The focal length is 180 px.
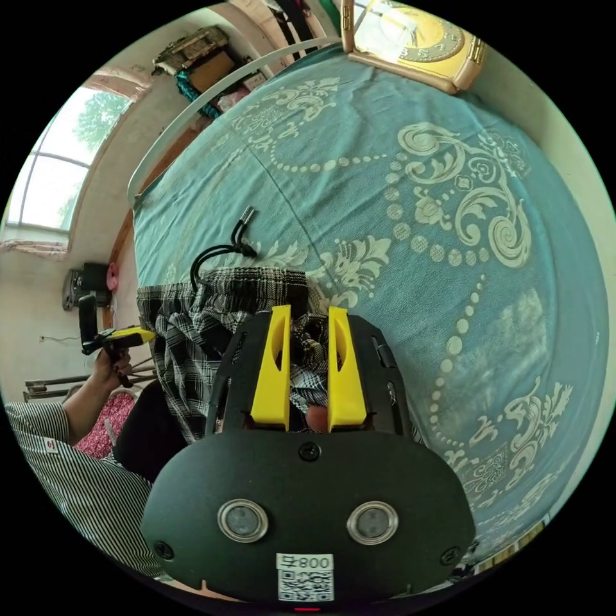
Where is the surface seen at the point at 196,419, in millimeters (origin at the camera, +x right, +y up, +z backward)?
(-196, -176, -243)

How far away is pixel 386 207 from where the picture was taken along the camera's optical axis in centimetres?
15.7

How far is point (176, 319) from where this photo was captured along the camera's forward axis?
22.7cm

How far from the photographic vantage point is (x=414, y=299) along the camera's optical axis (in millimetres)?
153

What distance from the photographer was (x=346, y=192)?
17.0 cm

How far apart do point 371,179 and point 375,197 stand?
25mm

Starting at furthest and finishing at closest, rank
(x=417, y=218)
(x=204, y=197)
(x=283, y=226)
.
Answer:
(x=204, y=197) → (x=283, y=226) → (x=417, y=218)

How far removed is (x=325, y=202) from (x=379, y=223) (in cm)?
6.5

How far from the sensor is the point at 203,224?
0.24 metres

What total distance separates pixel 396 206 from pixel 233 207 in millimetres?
217

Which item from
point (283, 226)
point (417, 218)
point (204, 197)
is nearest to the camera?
point (417, 218)

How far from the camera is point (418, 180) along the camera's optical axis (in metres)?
0.14

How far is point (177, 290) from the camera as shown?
0.23m

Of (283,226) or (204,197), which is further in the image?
(204,197)

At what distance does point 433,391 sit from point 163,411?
0.42 meters

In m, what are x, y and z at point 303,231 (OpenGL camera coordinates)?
(-0.007, 0.094, -0.187)

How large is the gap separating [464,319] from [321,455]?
0.572 feet

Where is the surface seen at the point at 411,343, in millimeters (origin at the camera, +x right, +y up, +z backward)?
(95, -26, -154)

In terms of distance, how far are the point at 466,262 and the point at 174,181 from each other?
579mm

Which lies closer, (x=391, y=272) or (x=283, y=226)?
(x=391, y=272)

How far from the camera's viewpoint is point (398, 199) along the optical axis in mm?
152

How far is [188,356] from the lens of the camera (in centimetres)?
23.6
